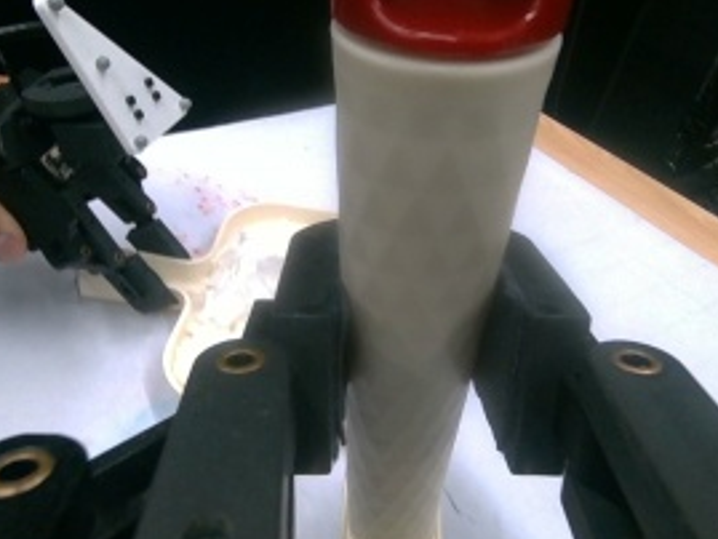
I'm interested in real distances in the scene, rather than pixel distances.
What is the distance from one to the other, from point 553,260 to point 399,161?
14.75 inches

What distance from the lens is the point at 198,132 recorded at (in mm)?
519

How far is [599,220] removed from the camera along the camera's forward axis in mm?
461

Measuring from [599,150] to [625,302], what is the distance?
255mm

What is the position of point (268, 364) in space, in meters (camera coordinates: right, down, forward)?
(-0.011, 0.011, 0.071)

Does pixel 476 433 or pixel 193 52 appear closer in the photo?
pixel 476 433

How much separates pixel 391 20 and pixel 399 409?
0.06 meters

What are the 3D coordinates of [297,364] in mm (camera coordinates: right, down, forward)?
(-8, 13, 78)

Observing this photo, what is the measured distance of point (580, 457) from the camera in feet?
0.24

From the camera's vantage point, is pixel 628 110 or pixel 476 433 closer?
pixel 476 433

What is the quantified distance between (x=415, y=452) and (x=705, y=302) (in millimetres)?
368

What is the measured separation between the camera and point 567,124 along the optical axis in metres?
1.48

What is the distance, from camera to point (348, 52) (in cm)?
6.2

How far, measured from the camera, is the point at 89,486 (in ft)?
0.20

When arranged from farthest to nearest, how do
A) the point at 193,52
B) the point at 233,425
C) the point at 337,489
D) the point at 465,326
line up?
the point at 193,52
the point at 337,489
the point at 465,326
the point at 233,425

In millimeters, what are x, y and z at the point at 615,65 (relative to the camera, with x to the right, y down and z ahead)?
(603, -481, 1345)

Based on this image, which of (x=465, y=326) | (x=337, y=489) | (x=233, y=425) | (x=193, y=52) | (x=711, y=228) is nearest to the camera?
(x=233, y=425)

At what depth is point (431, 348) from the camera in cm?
8.6

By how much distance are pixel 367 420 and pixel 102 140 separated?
218 millimetres

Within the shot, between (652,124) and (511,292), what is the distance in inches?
62.00

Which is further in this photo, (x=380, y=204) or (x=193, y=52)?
(x=193, y=52)

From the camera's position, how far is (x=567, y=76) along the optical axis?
140.9cm

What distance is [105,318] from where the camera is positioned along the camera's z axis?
0.34 m
